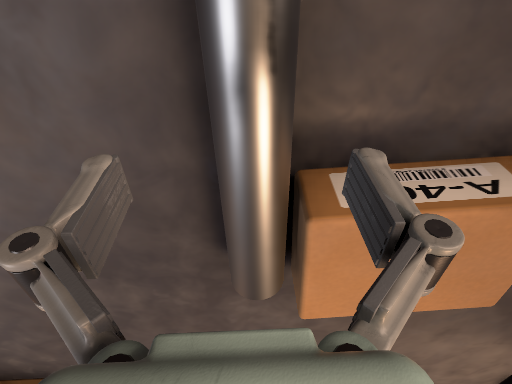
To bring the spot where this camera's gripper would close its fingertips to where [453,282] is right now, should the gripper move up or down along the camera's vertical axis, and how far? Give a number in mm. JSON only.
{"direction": "down", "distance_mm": 82}

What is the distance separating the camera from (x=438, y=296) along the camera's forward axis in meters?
0.26

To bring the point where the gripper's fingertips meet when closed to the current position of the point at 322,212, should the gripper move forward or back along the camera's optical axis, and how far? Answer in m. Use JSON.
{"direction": "forward", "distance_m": 0.067}

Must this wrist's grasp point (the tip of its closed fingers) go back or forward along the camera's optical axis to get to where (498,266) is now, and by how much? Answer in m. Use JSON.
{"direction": "forward", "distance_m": 0.102}

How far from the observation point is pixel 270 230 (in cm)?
21.8

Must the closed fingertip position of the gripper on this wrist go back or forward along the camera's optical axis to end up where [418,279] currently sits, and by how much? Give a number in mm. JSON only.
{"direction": "back", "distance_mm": 48}

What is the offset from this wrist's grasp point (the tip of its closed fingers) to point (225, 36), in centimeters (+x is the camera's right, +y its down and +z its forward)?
(-0.5, -6.1, 0.0)

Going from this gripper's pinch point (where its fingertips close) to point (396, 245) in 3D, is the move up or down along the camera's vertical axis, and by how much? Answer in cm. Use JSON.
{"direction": "down", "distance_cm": 2.7}

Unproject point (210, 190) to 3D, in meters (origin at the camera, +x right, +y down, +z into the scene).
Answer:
(-0.038, -0.001, 0.254)

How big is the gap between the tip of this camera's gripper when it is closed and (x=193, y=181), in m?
0.12

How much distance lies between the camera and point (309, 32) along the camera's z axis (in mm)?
180

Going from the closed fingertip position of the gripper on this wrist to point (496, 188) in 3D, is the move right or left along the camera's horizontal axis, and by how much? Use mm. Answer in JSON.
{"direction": "right", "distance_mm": 174}

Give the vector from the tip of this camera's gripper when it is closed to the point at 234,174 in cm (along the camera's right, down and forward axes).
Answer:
(-0.5, -0.2, 5.0)

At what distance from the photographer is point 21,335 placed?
39.5cm

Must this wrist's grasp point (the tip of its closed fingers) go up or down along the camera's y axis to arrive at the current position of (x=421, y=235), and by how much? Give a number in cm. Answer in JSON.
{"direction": "down", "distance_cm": 2.1}

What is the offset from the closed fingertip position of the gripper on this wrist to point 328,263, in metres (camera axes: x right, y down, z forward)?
(0.061, 0.061, 0.090)

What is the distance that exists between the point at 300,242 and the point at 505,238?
143 millimetres

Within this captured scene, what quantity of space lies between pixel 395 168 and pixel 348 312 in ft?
0.44

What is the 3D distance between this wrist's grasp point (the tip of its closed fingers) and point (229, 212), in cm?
8.1
